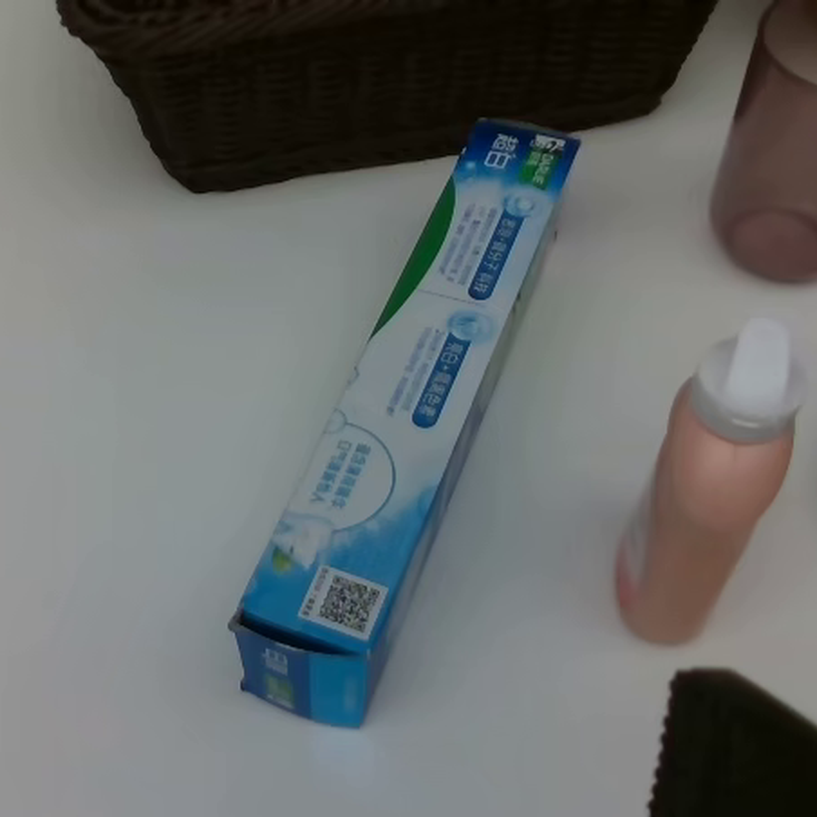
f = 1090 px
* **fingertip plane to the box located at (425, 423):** 9 inches
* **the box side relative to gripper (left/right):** Right
